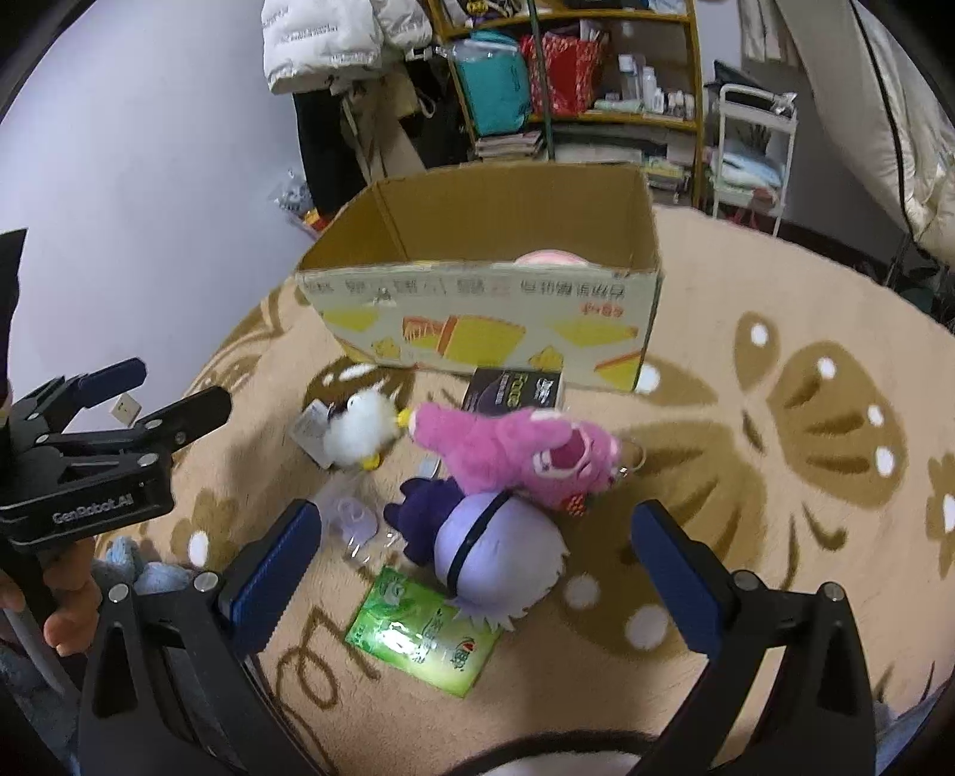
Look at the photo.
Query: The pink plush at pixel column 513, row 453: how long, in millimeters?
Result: around 117 mm
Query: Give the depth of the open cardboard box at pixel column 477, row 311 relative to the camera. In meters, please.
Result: around 0.218 m
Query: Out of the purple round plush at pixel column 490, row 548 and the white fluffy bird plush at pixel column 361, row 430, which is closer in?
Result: the purple round plush
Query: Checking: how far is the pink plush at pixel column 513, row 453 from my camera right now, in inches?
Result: around 7.5 in
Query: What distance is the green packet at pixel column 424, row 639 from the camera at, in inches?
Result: around 6.3 in
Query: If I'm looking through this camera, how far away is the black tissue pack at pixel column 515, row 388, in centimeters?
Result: around 24.5 cm
